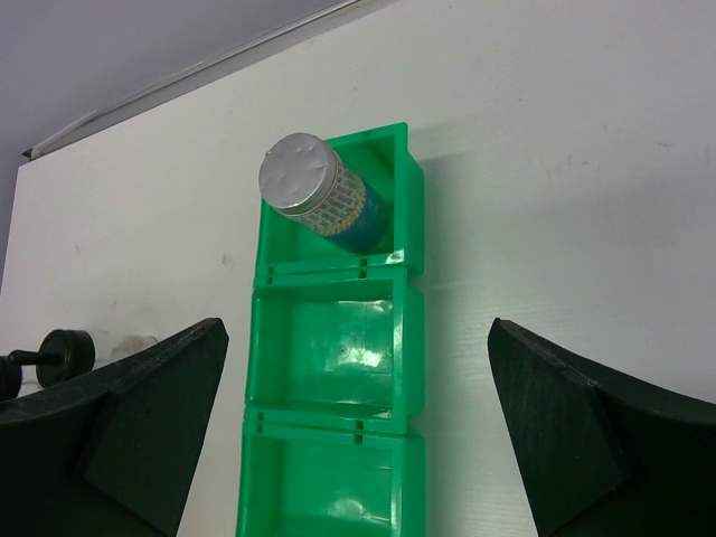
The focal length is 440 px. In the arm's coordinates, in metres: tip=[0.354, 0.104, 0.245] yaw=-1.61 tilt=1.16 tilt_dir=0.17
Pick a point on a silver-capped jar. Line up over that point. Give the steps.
Silver-capped jar: at (307, 184)
Spot straight below the gripper: (487, 358)
Gap right in the picture: about -0.081 m
Gap up in the picture: about 0.109 m
Picture right, in the arm's axes = (cos(yaw), sin(yaw)) = (cos(-1.61), sin(-1.61)) = (-0.039, -0.999)
Picture up, in the arm's axes = (-sin(yaw), cos(yaw)) = (0.999, -0.039)
Move = gap right * picture right + gap up * picture up = -0.081 * (-0.039, -0.999) + 0.109 * (0.999, -0.039) = (0.112, 0.077) m
Target = tip + move = (0.354, 0.104) + (0.112, 0.077) = (0.466, 0.181) m
Length of the move = sqrt(0.112^2 + 0.077^2) = 0.136 m
Lined up to begin with (within 0.02 m)? 0.136 >= 0.02, so no
